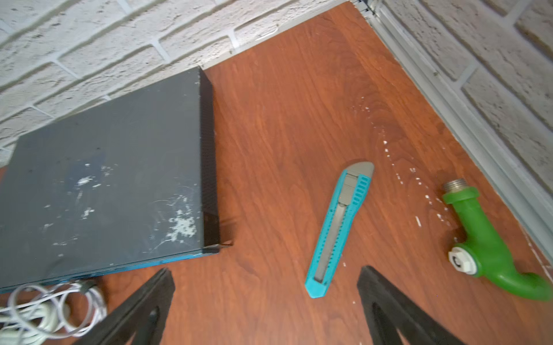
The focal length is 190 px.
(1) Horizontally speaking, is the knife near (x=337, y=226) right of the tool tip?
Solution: Yep
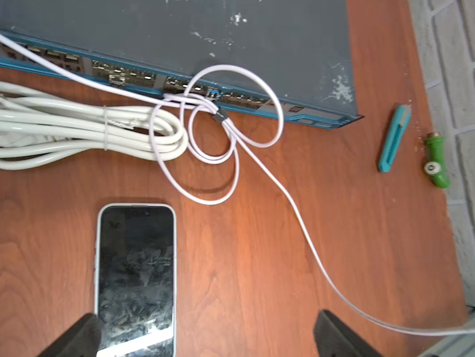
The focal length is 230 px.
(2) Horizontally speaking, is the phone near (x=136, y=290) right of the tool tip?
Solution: Nope
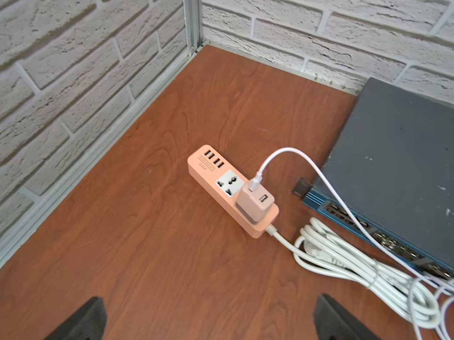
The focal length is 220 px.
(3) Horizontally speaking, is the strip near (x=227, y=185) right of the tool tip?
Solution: Yep
